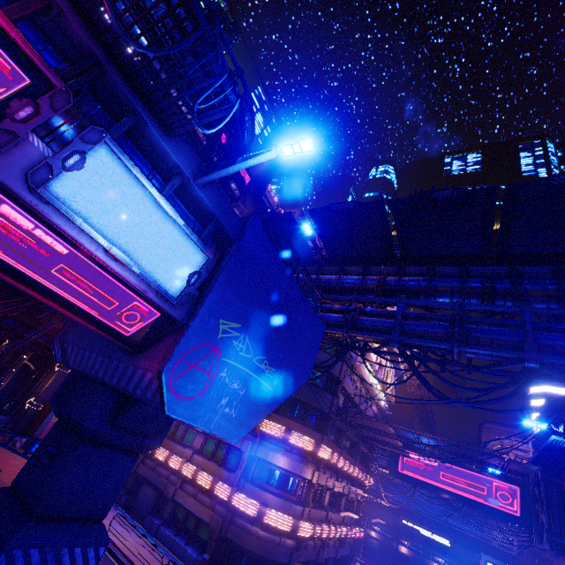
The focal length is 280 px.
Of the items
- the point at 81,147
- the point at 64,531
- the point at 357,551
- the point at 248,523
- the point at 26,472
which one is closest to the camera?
the point at 81,147

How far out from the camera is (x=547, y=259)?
41.2 ft

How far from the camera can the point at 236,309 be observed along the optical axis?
28.2 ft

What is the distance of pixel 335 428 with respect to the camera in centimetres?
2595

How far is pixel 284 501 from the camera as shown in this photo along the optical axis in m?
18.9

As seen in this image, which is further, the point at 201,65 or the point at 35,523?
the point at 201,65

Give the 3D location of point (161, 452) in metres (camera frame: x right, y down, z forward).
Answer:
(-9.91, 13.87, 23.06)

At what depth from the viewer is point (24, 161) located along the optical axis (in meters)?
4.65

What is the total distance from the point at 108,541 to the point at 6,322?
30.2 meters

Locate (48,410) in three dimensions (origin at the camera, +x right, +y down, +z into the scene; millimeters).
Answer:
(-22816, 12418, 27500)

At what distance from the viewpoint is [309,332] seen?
500 inches

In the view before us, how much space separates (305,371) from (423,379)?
564cm

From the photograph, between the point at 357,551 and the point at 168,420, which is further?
the point at 357,551

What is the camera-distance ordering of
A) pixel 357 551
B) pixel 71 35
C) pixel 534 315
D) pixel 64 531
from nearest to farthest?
pixel 71 35
pixel 64 531
pixel 534 315
pixel 357 551

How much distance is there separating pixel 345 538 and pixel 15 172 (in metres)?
34.3

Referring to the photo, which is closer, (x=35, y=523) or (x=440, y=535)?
(x=35, y=523)

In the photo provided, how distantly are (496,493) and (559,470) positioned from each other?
2143 cm

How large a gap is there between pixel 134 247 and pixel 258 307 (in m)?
4.55

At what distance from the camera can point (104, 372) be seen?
8.34 meters

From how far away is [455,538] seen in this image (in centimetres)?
4584

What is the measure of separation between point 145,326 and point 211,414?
3.09 meters

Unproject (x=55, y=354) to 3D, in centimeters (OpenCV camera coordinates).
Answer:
(-1059, 335, 1316)

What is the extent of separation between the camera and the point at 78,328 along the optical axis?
967 centimetres
